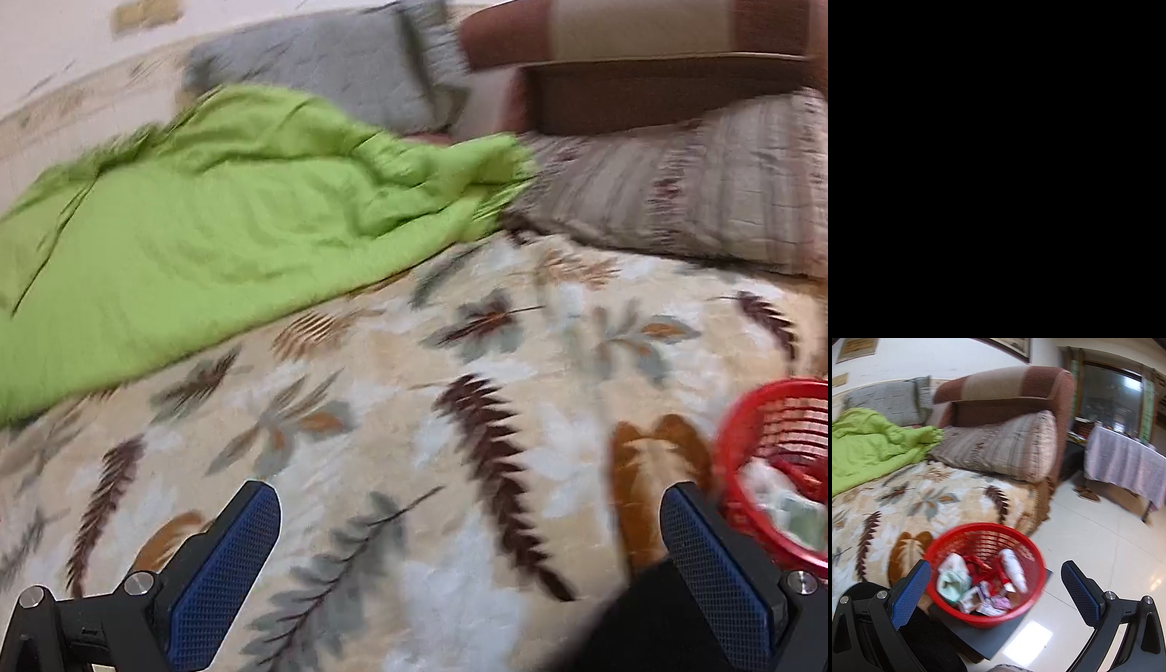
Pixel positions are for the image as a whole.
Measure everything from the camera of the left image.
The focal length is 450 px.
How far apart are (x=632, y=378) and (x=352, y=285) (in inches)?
17.59

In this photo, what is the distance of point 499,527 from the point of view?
0.865 ft

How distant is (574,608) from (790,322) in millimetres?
421

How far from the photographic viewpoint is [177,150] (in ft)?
2.654

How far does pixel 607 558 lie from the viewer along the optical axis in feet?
0.770

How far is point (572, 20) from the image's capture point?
74.2 centimetres

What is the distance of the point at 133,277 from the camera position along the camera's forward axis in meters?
0.615

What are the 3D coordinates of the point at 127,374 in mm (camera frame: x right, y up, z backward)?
(-426, -52, -565)

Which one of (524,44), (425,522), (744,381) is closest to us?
(425,522)

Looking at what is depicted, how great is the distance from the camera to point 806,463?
0.890ft

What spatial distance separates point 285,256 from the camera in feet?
2.337

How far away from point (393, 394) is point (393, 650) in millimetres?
244

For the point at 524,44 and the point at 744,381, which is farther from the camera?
the point at 524,44

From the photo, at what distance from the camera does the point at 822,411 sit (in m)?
0.271

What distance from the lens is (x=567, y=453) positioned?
0.303 metres

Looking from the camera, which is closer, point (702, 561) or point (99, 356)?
point (702, 561)

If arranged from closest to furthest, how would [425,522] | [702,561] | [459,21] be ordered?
[702,561] → [425,522] → [459,21]

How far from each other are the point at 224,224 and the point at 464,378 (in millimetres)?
527

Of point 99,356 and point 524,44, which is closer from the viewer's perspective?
point 99,356

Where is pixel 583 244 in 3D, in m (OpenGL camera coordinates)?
(0.270, 0.151, -0.678)

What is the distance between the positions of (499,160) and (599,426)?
0.582m

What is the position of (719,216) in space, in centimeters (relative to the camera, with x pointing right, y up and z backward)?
(40.9, 17.0, -49.7)

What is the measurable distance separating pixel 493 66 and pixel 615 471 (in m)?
1.064
